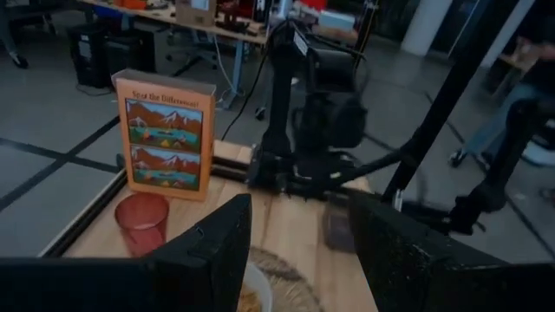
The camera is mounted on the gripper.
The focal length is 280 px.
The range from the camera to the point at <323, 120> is 448mm.
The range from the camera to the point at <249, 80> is 3828mm.
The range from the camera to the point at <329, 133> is 426mm.
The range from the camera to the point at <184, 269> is 49mm.
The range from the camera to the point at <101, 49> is 2771mm.
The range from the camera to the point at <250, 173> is 855mm.
